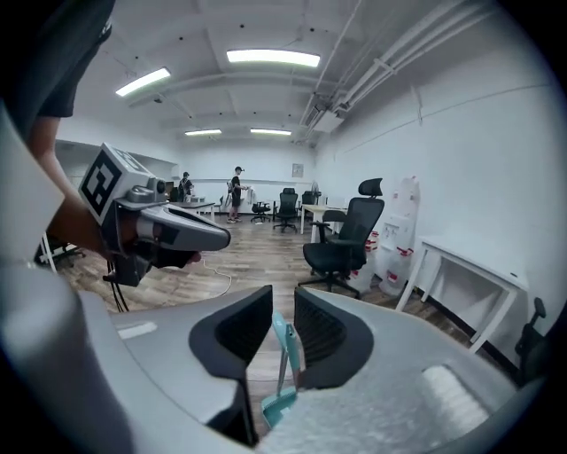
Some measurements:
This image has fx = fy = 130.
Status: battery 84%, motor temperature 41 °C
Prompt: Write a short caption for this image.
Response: Gripper's view of a bright workroom

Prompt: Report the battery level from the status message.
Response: 84%

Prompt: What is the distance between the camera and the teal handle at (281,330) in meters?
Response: From the look of it, the teal handle at (281,330) is 0.26 meters from the camera.

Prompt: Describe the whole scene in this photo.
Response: A wide-angle view looks past a gripper with black ridged fingers into a white-walled room with a wood-look floor and bright ceiling lights. Black office chairs and light-coloured tables stand around the room, with a couple of people in the background. At the left, a person's arm is next to another handheld device carrying a black-and-white square marker.

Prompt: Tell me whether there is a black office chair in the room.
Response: Yes, there is.

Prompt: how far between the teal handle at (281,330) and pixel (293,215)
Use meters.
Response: Between the teal handle at (281,330) and pixel (293,215), the distance is 3.28 meters.

